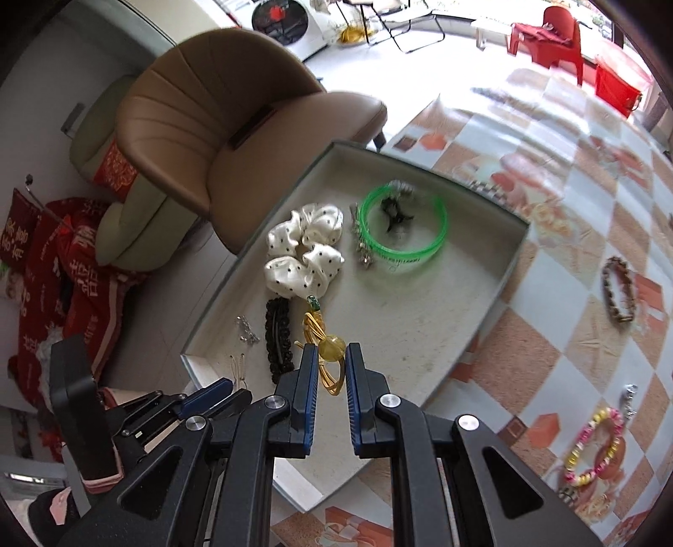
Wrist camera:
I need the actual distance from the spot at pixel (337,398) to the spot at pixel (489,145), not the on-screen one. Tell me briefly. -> roughly 29.9 centimetres
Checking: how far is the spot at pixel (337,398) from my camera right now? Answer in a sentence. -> It's 20.4 centimetres away.
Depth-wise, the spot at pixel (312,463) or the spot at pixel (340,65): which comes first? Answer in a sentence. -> The spot at pixel (312,463) is closest.
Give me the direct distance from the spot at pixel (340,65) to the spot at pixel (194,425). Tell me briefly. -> Close to 208.7 centimetres.
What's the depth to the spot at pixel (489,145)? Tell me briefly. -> 21.0 centimetres, roughly.
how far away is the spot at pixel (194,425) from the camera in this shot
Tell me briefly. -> About 6.2 centimetres from the camera.
